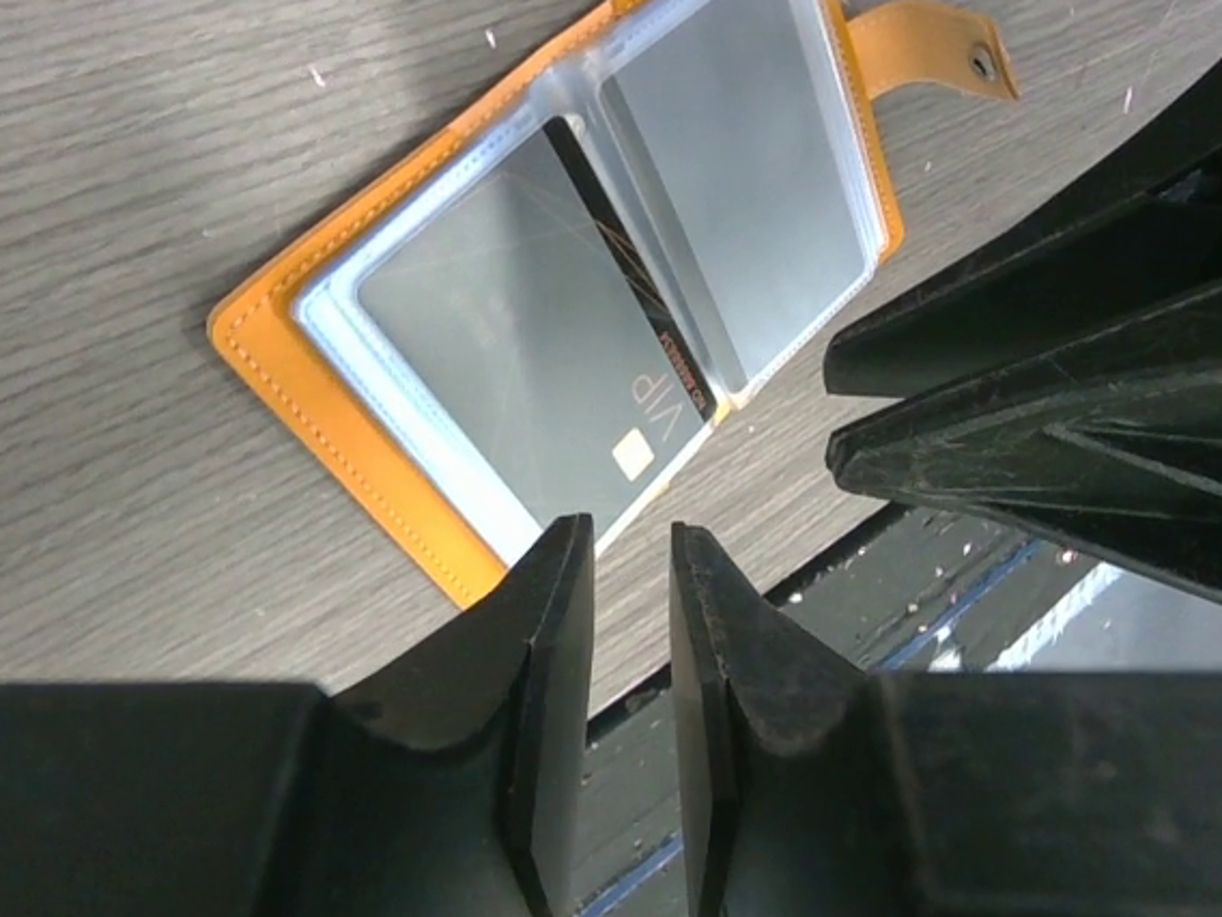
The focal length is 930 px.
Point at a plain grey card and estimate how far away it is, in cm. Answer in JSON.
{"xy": [500, 300], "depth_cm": 18.4}
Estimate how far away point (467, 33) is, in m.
0.17
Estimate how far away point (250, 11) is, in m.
0.15
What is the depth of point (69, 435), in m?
0.15
